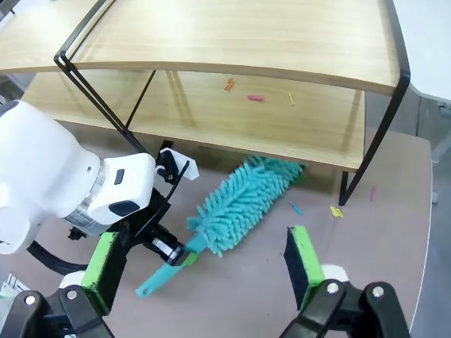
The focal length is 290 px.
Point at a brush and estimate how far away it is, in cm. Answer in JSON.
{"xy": [237, 206], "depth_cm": 48.1}
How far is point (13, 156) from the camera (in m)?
0.238
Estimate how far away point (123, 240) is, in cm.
32.8
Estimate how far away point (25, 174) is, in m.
0.248
